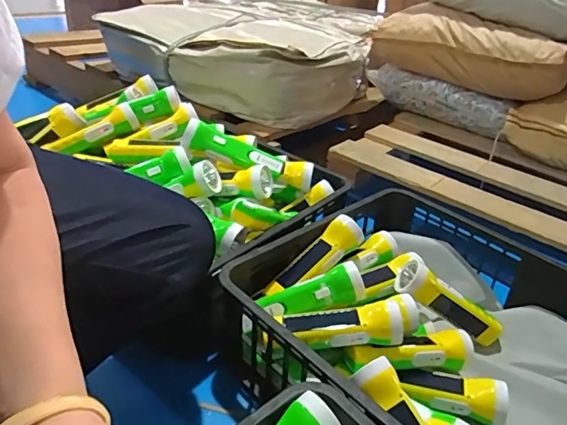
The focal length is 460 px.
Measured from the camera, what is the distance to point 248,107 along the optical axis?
99.5 cm

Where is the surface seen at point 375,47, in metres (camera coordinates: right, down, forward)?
(0.240, -0.430, 1.170)

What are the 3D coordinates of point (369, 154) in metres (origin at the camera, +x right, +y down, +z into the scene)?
(0.189, -0.127, 0.991)

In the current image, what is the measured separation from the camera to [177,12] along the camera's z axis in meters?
1.224

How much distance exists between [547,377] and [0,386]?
24.56 inches

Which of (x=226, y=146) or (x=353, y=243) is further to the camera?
(x=226, y=146)

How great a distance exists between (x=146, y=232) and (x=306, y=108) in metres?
0.617

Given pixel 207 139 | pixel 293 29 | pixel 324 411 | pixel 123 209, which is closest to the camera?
pixel 324 411

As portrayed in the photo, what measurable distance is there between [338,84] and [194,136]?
42.8 centimetres

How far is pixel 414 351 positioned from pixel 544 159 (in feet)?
2.095

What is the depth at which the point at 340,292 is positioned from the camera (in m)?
0.605

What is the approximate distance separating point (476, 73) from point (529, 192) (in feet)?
1.000

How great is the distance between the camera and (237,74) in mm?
980

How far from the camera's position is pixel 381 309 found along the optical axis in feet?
1.850

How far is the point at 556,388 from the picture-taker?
23.36 inches

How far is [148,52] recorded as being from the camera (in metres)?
1.076

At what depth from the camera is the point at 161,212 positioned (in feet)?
1.553

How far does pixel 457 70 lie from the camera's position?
1.023 metres

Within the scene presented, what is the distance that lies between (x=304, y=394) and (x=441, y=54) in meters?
0.880

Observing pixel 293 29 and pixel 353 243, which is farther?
pixel 293 29

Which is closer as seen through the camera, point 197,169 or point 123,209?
point 123,209

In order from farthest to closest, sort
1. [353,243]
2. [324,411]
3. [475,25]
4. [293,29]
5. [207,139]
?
1. [293,29]
2. [475,25]
3. [207,139]
4. [353,243]
5. [324,411]

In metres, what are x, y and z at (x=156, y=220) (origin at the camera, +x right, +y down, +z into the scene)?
(-0.123, 0.007, 0.464)
